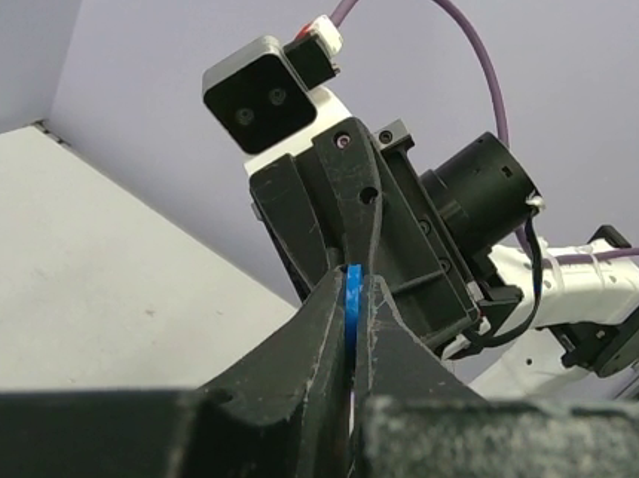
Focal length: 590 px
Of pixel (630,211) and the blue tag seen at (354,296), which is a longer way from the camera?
pixel (630,211)

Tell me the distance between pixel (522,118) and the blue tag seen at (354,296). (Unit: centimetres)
71.3 cm

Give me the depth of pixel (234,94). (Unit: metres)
0.273 m

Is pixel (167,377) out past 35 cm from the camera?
yes

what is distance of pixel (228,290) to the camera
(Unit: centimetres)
92.2 cm

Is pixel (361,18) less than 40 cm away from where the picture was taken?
no

